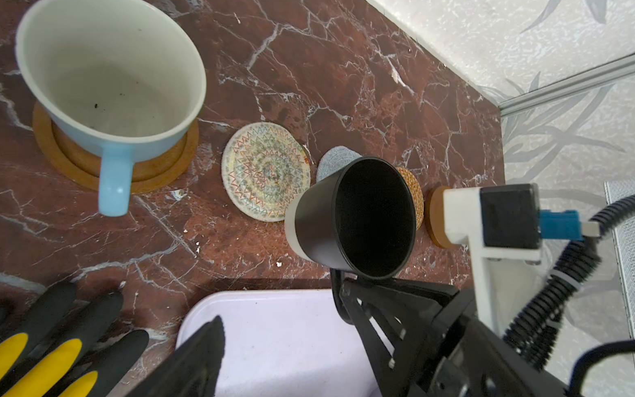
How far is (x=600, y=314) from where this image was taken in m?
0.555

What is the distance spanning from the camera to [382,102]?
445 millimetres

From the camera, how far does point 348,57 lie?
0.413 m

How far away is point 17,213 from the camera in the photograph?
0.218 metres

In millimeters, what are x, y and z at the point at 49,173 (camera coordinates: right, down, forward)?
(-202, -19, 229)

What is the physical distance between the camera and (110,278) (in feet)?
0.796

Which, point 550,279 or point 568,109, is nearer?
point 550,279

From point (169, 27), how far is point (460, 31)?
58.6 centimetres

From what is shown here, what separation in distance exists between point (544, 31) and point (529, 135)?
28.2cm

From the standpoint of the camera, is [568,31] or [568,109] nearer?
[568,31]

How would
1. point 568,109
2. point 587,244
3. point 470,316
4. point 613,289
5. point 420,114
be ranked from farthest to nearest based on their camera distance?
point 568,109, point 613,289, point 420,114, point 470,316, point 587,244

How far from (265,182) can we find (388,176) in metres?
0.142

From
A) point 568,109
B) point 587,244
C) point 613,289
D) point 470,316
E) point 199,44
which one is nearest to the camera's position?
point 587,244

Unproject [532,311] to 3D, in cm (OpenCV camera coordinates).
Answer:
(10.3, 5.0, 12.5)

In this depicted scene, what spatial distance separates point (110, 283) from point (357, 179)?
22.0cm

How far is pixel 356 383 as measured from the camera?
35.8 centimetres

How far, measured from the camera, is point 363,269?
0.239 m

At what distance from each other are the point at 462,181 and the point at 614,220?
0.459 metres

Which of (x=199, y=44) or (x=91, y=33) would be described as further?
(x=199, y=44)

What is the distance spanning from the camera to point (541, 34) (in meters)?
0.520

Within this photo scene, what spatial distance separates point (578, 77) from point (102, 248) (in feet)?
3.127

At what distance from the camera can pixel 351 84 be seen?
41.1 centimetres

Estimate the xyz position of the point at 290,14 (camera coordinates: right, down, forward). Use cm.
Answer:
(-3.5, -23.3, 36.3)
